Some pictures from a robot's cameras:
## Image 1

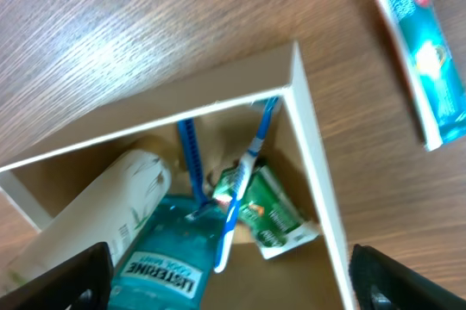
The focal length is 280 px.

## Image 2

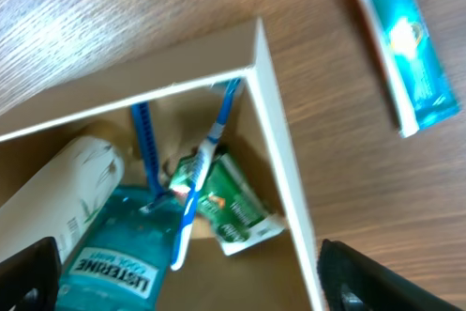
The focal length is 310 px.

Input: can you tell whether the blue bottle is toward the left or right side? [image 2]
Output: left
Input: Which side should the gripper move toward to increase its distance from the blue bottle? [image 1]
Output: right
